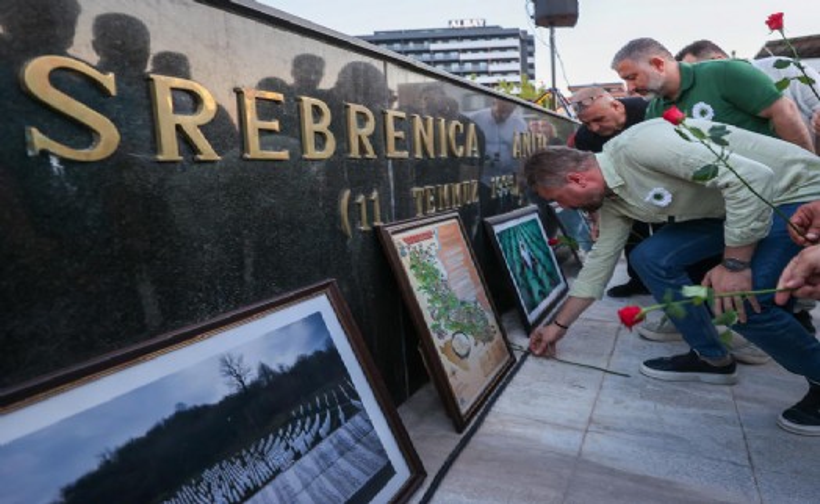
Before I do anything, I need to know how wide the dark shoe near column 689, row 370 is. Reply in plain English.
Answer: Width-wise, the dark shoe near column 689, row 370 comes in at 0.09 m.
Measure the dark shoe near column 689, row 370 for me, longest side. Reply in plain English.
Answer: In real life, the dark shoe near column 689, row 370 is about 0.29 m long.
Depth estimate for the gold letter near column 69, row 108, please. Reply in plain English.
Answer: The range from the camera to the gold letter near column 69, row 108 is 1.16 m.
